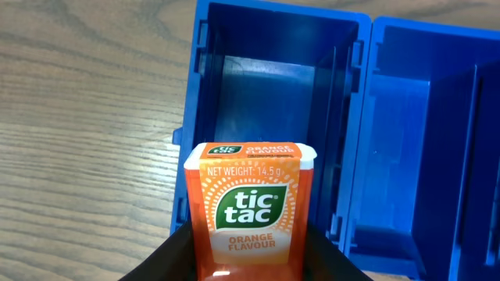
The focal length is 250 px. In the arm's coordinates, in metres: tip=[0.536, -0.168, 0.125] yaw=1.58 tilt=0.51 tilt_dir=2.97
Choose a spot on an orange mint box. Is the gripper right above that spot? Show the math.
Orange mint box: at (251, 206)
Where the gripper would land: (245, 234)
Offset right in the image ≈ 0.000 m
Offset up in the image ≈ 0.016 m
Image right, in the arm's axes = (cos(yaw), sin(yaw)) = (cos(1.58), sin(1.58)) = (-0.009, 1.000)
Image up, in the arm's axes = (-sin(yaw), cos(yaw)) = (-1.000, -0.009)
Move = offset right × image right + offset up × image up = 0.000 × (-0.009, 1.000) + 0.016 × (-1.000, -0.009) = (-0.016, 0.000) m
New position = tip + move = (0.536, -0.168) + (-0.016, 0.000) = (0.520, -0.168) m
Length of the move = √((-0.016)² + 0.000²) = 0.016 m
Lined up (within 0.02 m)? 0.016 < 0.02, so yes
